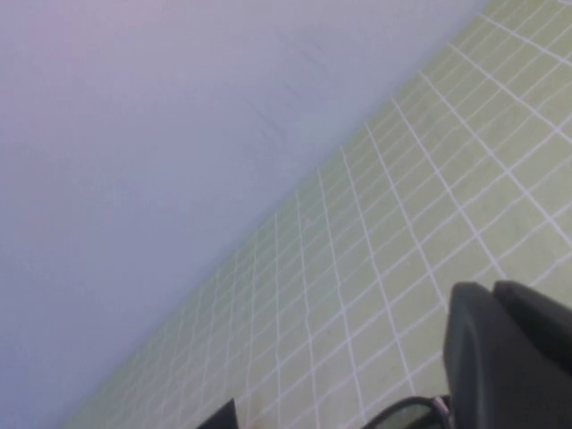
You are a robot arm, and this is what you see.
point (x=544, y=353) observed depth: 9 cm.
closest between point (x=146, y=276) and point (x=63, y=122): Point (x=63, y=122).
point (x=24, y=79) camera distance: 71 cm.
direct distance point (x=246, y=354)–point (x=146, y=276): 35 cm.
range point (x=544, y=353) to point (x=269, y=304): 58 cm.
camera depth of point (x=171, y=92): 74 cm.
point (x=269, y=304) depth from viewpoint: 66 cm.
